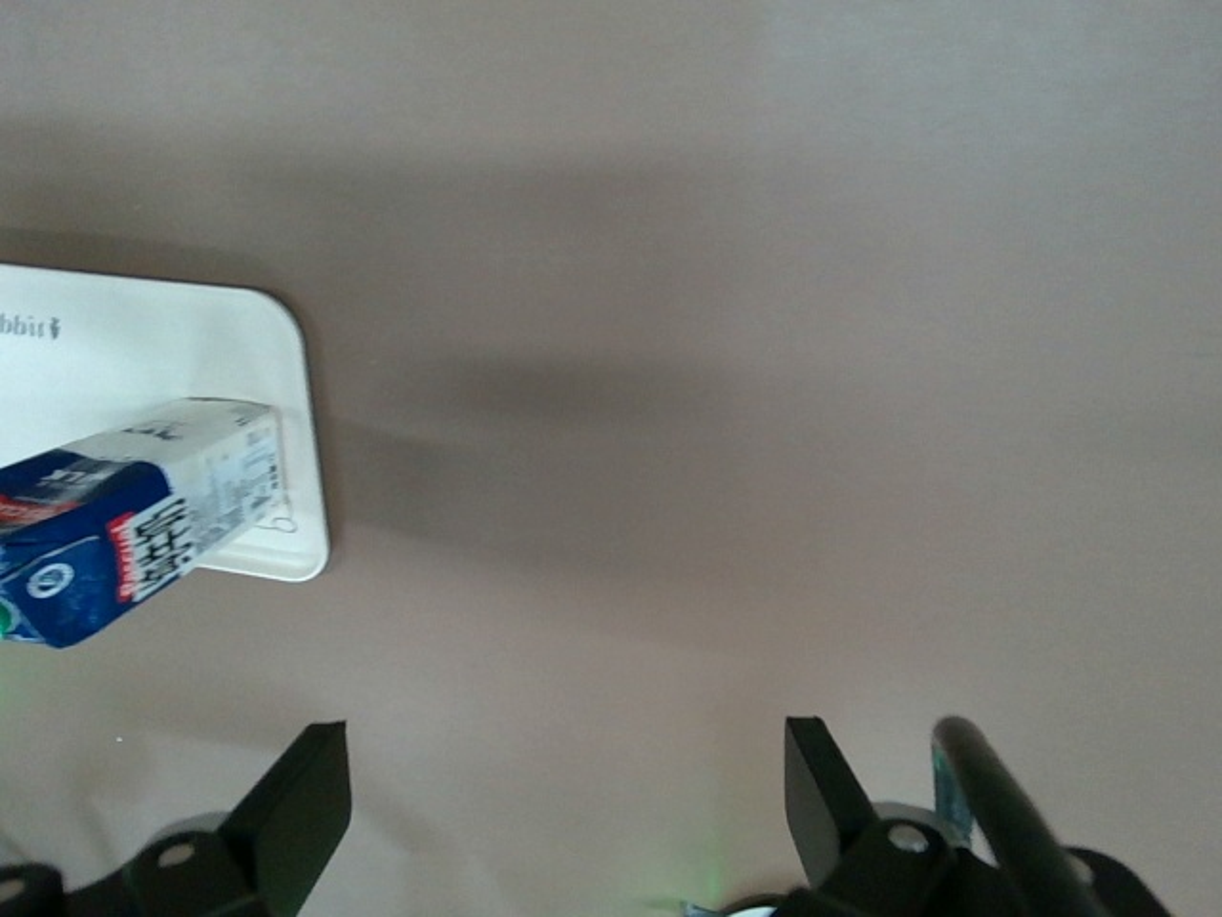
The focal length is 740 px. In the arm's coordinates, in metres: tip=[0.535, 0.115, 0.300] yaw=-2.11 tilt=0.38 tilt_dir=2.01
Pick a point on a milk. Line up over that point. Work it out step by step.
Milk: at (136, 522)
Spot straight below the gripper: (701, 354)
Error right in the image ~ -0.276 m
Error up in the image ~ -0.061 m
Image right, in the arm's axes = (cos(yaw), sin(yaw)) = (cos(-2.11), sin(-2.11)) = (-0.513, -0.858)
Image up, in the arm's axes = (-sin(yaw), cos(yaw)) = (0.858, -0.513)
Move = error right * image right + error up * image up = -0.276 * (-0.513, -0.858) + (-0.061) * (0.858, -0.513) = (0.089, 0.268) m
Goal = tip + move = (0.535, 0.115) + (0.089, 0.268) = (0.624, 0.383) m
Length of the move = sqrt(0.089**2 + 0.268**2) = 0.282 m
Already lined up (within 0.02 m)? 0.282 >= 0.02, so no
